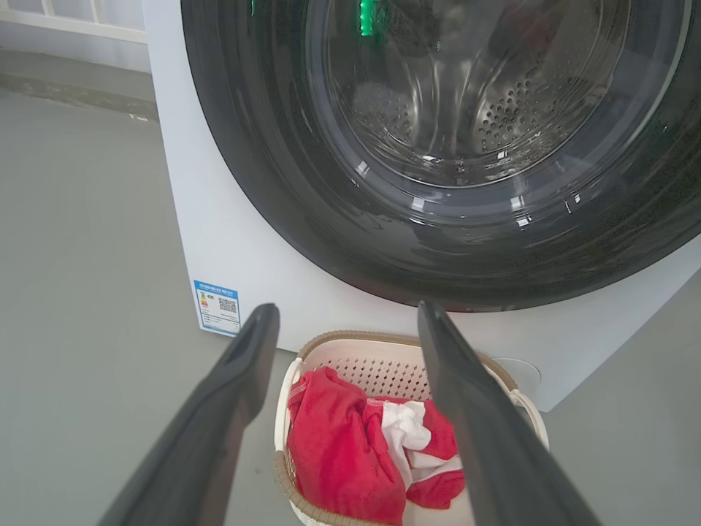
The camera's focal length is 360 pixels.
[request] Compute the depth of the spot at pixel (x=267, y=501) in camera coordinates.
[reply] 0.410 meters from the camera.
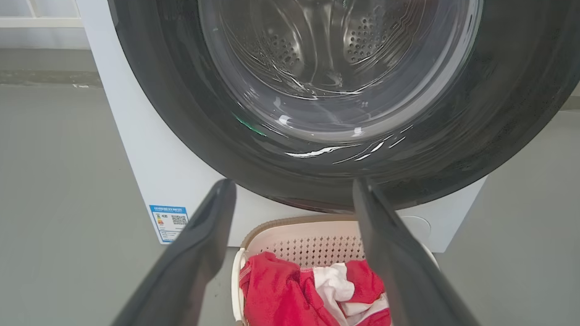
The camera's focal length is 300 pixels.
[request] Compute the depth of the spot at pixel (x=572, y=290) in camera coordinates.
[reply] 0.596 meters from the camera.
